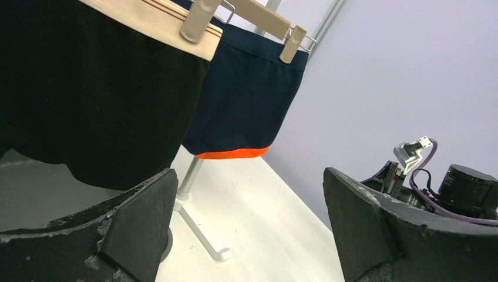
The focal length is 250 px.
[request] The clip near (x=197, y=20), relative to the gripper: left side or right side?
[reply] left
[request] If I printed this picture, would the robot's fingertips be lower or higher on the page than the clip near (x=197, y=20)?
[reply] lower
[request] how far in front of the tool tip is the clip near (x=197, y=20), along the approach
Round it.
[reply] about 17cm
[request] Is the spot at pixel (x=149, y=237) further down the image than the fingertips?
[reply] yes
